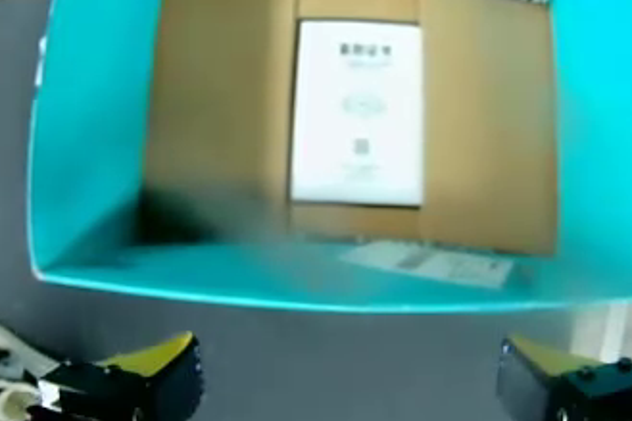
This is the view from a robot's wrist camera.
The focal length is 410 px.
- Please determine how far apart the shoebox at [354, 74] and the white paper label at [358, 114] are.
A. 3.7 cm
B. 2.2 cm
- A.
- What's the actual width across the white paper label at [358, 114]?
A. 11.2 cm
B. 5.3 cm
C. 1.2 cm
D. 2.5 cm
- A.
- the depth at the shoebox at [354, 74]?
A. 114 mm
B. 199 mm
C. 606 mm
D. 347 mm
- D.
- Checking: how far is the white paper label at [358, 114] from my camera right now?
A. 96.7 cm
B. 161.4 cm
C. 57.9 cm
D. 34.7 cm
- D.
